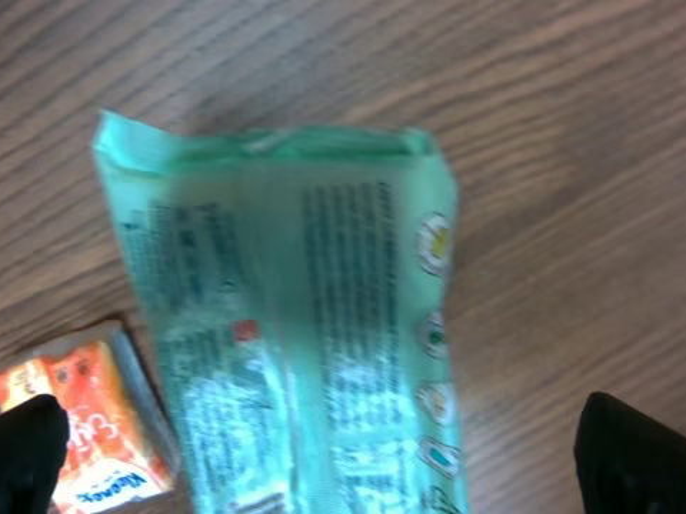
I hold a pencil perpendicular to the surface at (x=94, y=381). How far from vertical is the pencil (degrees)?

9°

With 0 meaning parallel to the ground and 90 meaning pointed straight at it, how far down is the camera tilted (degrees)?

73°

